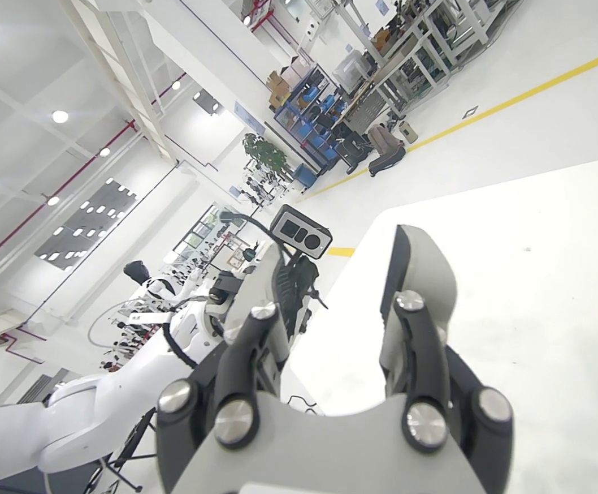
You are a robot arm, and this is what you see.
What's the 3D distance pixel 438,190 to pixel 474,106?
Just about 104 cm.

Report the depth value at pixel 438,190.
It's about 178 cm away.

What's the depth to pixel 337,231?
The camera is 294 cm from pixel 337,231.

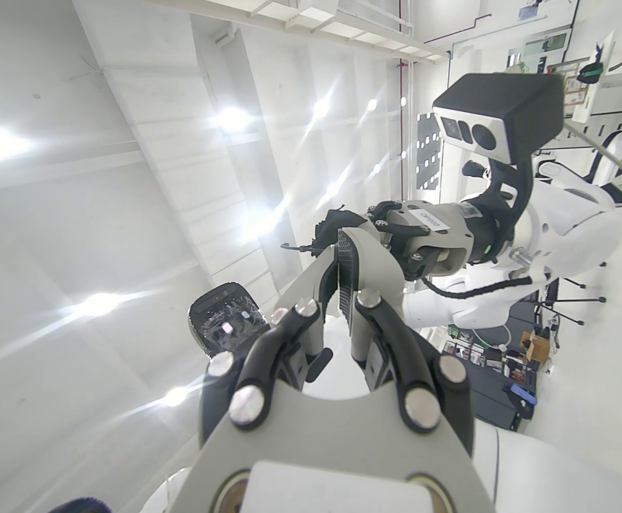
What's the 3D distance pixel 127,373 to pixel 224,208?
Just about 209 cm.

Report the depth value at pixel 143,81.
It's about 207 cm away.

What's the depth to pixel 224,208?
The camera is 298 cm from pixel 224,208.

